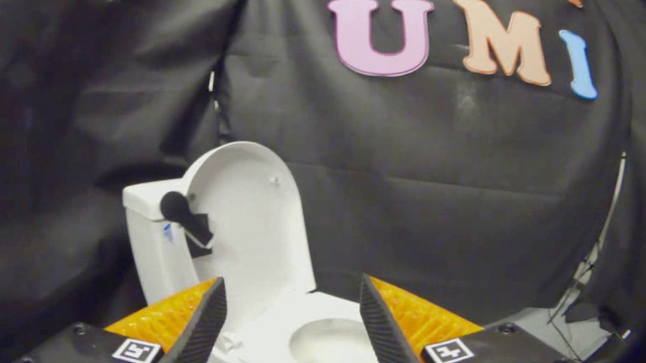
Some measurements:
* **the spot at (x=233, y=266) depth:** 48 centimeters
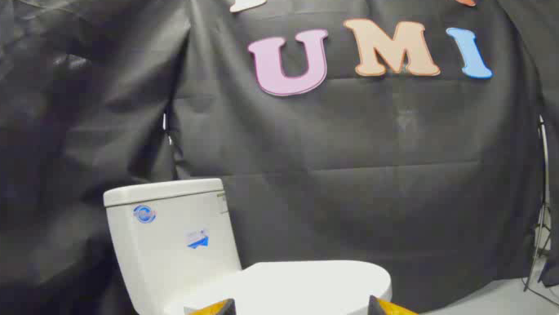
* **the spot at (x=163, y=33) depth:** 96 centimeters
